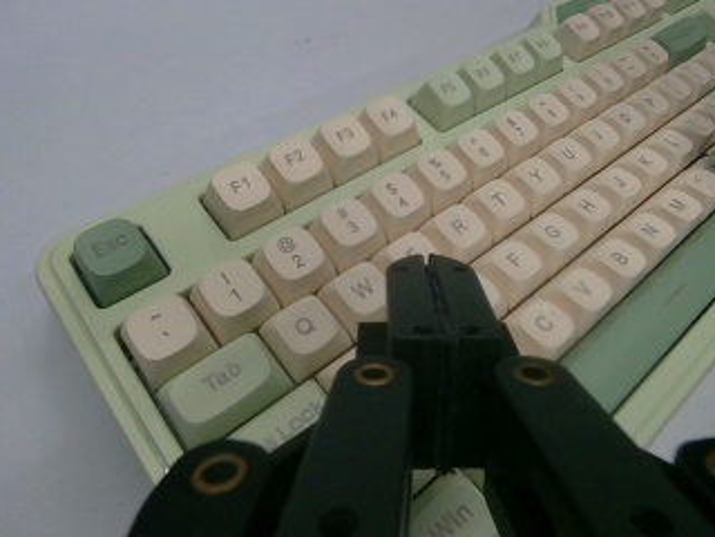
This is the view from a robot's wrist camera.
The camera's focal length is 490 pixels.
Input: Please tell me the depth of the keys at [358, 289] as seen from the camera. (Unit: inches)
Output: Its depth is about 5.2 in.
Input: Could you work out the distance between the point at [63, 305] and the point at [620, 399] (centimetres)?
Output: approx 14.6 cm
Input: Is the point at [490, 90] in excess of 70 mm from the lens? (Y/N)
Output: Y
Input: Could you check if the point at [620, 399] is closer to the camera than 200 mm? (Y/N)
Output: Y
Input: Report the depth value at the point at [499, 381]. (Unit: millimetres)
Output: Depth: 68 mm.
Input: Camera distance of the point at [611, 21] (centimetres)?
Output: 21.6 cm.
